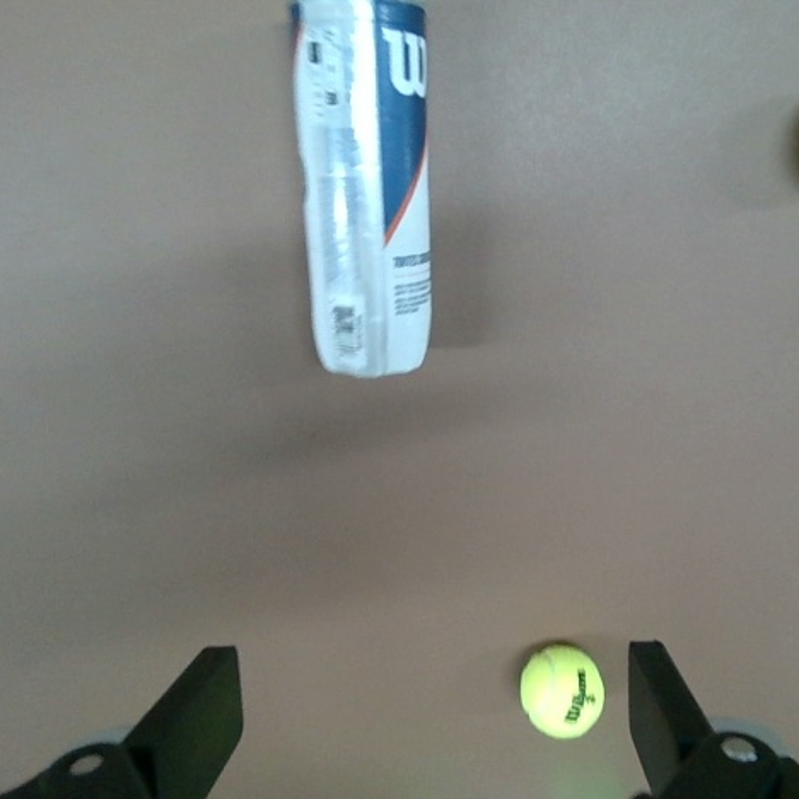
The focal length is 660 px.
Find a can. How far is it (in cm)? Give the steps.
Pixel: (364, 188)
Edges: (304, 190), (429, 187)
Size in pixels = √((429 − 304)² + (190 − 187)²) = 125 px
True size ≈ 6.5 cm
Distance from the camera = focal length × true size / size in pixels = 660 × 6.5 / 125 = 34.3 cm
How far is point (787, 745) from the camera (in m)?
0.605
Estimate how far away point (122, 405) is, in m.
0.482
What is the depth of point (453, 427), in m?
0.490
